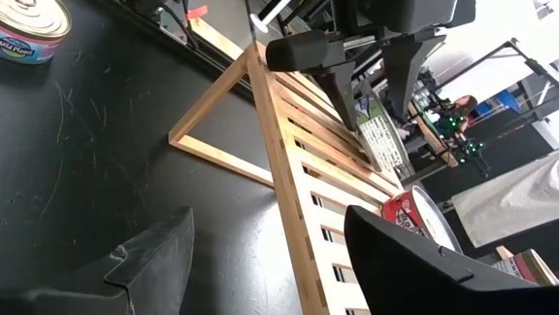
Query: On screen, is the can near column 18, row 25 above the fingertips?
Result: yes
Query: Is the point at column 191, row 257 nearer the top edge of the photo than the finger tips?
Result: no
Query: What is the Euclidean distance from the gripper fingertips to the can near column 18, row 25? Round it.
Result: 32 cm
